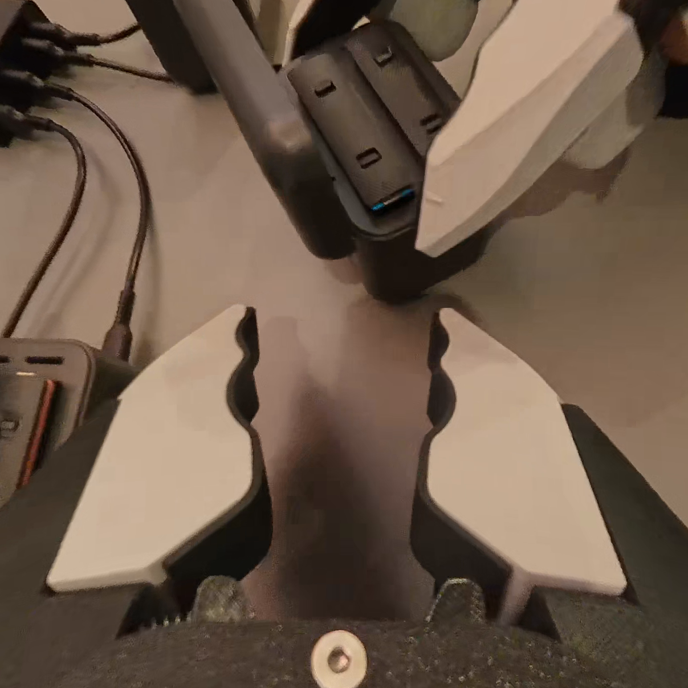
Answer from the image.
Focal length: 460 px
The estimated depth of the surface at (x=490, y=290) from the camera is seventeen centimetres.
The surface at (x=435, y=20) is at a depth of sixteen centimetres.
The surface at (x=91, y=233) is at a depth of twenty-one centimetres.
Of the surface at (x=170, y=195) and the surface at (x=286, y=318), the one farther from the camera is the surface at (x=170, y=195).
